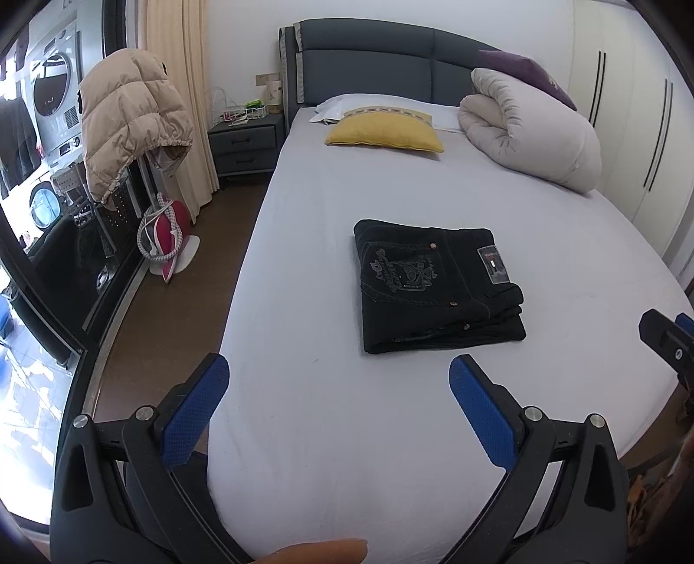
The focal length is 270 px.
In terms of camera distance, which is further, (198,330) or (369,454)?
(198,330)

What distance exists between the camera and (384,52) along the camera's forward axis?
1.47m

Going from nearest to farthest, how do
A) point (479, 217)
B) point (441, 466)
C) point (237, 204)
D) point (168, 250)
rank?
1. point (441, 466)
2. point (479, 217)
3. point (168, 250)
4. point (237, 204)

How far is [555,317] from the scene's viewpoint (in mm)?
312

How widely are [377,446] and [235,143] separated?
214.7 cm

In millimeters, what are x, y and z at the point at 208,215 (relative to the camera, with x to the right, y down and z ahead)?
(-941, -475, 1743)

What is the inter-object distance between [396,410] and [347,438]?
0.06 m

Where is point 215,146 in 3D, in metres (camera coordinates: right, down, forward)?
(-0.973, -1.057, 1.763)

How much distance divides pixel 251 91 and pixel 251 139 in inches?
19.75

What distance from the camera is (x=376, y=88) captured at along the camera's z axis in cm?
168.4

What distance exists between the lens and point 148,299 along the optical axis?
1.18 meters

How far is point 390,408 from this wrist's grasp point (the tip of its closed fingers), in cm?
15.4

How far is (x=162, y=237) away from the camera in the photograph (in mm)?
1233

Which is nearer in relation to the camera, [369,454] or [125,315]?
[369,454]

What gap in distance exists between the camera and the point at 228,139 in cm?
173.7

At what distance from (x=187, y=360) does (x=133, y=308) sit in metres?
0.53

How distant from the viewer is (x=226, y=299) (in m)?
1.20

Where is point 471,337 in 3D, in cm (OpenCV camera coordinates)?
(15.7, 6.6, 28.8)

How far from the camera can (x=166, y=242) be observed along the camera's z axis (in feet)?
4.14

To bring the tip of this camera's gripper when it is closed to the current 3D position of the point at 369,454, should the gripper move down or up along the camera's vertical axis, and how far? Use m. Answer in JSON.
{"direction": "down", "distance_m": 0.125}

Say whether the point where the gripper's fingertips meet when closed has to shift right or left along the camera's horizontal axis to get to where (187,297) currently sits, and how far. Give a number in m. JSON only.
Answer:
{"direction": "left", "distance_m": 0.764}

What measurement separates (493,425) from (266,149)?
2.16 m

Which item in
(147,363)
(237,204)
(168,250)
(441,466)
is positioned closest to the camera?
(441,466)

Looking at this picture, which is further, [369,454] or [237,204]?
[237,204]

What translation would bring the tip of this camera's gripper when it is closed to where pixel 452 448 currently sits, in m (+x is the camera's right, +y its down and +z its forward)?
(0.109, 0.126, 0.077)

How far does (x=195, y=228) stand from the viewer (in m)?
1.63

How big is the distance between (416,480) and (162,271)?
1.57m
